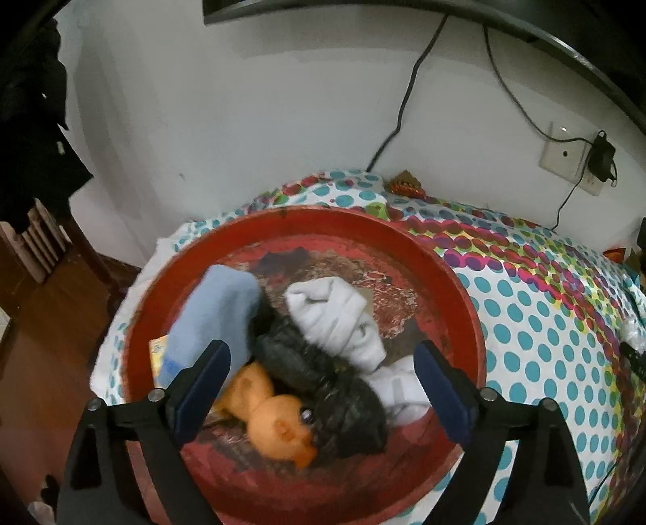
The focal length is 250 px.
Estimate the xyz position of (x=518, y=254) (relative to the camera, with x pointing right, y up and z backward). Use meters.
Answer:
(0.300, 0.030, -0.291)

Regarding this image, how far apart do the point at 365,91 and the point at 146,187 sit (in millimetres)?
658

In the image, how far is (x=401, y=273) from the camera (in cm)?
27.1

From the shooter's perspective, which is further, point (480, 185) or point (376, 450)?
point (480, 185)

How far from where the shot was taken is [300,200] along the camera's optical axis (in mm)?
337

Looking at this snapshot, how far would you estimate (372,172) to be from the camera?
398 mm

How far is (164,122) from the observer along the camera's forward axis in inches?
16.01

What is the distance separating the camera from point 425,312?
0.237 metres

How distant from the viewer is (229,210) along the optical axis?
564mm

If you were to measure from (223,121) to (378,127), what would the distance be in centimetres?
29.3

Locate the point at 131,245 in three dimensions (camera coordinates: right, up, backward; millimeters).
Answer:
(-865, 129, -879)

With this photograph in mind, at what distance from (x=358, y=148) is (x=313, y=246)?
200 millimetres

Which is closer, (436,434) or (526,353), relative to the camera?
(436,434)

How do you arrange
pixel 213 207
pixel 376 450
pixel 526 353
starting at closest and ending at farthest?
pixel 376 450 → pixel 526 353 → pixel 213 207

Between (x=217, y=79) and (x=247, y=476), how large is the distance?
559 millimetres

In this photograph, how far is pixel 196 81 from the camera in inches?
12.81

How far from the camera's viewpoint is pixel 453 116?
0.279 metres

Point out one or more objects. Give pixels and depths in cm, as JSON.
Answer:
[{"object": "rolled white sock", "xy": [335, 315], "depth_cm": 15.1}, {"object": "black crumpled bag", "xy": [323, 383], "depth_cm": 13.8}, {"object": "orange doll", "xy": [274, 420], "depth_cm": 12.9}, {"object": "light blue cloth", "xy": [217, 310], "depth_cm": 14.4}, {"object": "round red tray", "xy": [460, 293], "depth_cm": 20.4}]
